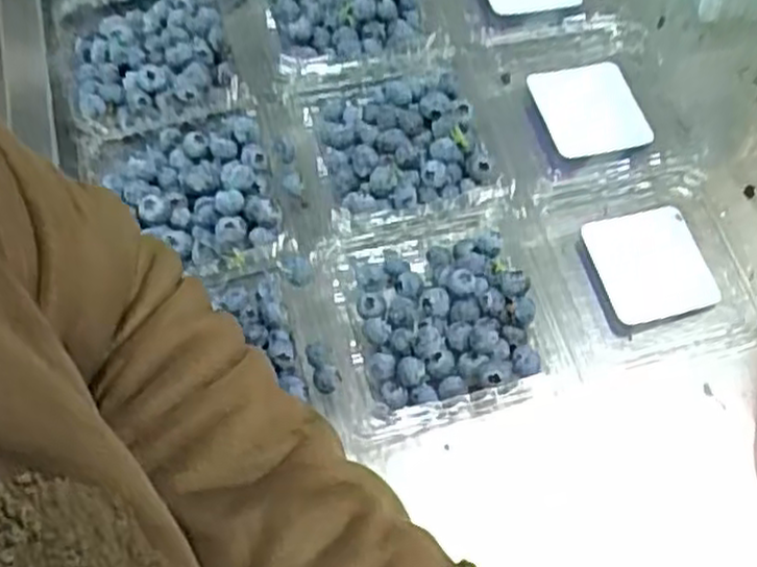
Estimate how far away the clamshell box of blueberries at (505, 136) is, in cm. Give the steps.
Edge pixels: (320, 171), (696, 152)
Real size ≈ 24.1 cm
Size in pixels = √((696 − 320)² + (171 − 152)²) = 376 px
Focal length ≈ 800 px
Distance = focal length × real size / size in pixels = 800 × 24.1 / 376 = 51.3 cm
